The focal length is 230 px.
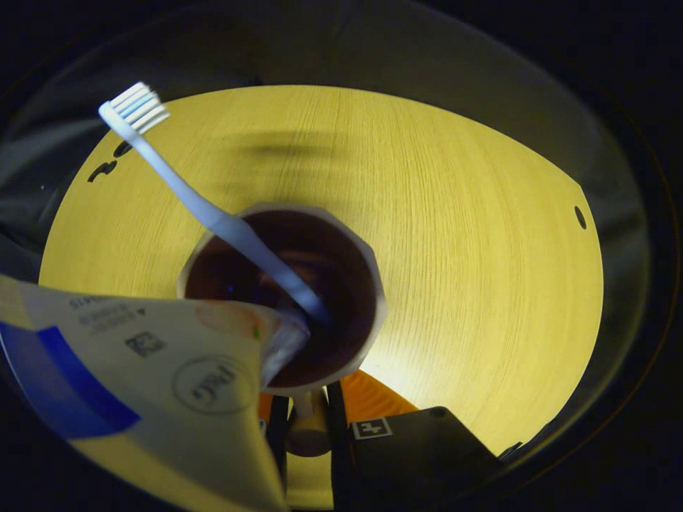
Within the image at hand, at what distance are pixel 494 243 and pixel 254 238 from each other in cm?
25.3

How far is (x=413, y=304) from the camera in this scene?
0.19 m

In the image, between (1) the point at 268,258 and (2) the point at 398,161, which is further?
(2) the point at 398,161

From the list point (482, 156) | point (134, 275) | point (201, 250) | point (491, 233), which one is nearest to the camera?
point (201, 250)

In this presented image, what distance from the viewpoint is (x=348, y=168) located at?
0.750ft

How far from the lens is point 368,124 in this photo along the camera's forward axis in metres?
0.26

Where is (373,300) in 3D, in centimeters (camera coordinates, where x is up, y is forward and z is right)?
(-1.8, 7.8, 1.1)

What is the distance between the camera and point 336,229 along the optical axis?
8.2cm

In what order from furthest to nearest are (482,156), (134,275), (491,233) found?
(482,156), (491,233), (134,275)

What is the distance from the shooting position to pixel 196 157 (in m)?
0.22

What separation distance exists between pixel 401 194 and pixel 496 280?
0.15 m

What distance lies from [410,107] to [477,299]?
0.33 m

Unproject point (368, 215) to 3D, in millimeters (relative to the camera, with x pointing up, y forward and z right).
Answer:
(44, 213, 27)

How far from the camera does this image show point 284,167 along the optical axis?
223 millimetres

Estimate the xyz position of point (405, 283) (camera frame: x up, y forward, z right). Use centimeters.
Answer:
(-2.7, 19.8, 5.8)

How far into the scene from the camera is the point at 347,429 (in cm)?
6.3

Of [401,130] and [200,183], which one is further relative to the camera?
[401,130]

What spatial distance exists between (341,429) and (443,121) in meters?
0.42

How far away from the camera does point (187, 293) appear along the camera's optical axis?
0.244ft

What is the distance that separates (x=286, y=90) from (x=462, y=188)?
1.042 feet

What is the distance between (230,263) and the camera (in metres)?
0.10

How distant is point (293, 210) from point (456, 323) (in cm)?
19.3

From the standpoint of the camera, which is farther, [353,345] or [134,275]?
[134,275]
